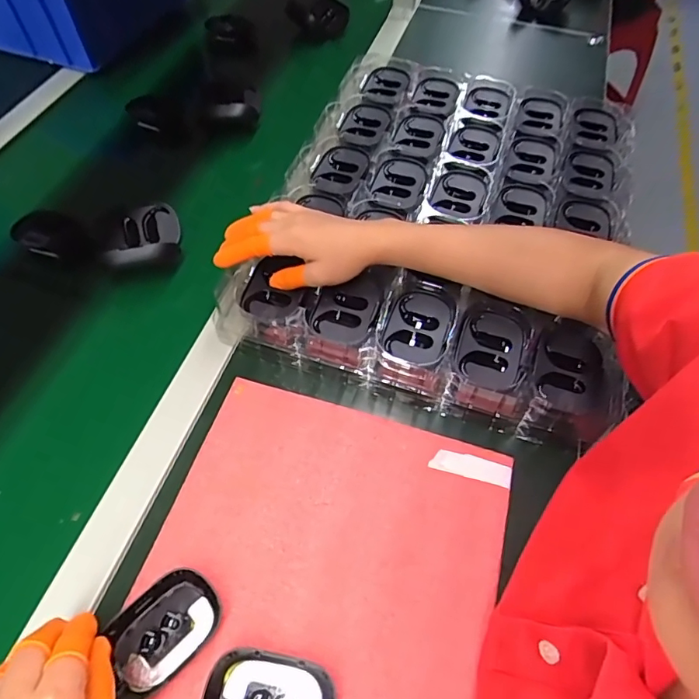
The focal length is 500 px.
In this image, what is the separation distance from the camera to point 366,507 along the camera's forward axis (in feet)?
1.39

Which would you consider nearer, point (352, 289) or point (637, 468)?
point (637, 468)

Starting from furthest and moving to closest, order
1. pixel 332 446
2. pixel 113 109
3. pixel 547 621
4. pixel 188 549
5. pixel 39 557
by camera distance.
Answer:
pixel 113 109
pixel 39 557
pixel 332 446
pixel 188 549
pixel 547 621

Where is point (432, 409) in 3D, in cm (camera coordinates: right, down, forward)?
(8.0, 5.8, 48.0)

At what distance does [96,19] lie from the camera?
740mm

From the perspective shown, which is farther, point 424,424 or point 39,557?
point 39,557

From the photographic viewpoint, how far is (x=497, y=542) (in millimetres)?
411

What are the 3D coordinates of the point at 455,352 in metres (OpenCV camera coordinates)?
(0.100, 0.003, 0.467)

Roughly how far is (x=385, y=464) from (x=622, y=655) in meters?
0.24

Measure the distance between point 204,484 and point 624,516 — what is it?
1.042 ft

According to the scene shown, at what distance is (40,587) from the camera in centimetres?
55.4

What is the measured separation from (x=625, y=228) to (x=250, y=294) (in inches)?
16.81

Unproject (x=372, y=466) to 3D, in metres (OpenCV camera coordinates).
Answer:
(0.020, 0.104, 0.443)

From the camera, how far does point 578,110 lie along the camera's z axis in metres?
0.69

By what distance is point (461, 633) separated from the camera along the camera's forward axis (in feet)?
1.23

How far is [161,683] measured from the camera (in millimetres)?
348

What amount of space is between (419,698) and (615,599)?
178 mm

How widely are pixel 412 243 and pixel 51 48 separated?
0.70 m

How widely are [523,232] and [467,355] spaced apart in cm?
12.8

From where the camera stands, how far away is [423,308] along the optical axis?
1.608 ft

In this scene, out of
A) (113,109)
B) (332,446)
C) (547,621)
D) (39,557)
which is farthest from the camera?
(113,109)

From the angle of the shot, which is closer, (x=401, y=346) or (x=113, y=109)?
(x=401, y=346)

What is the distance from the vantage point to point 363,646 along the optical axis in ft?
1.20
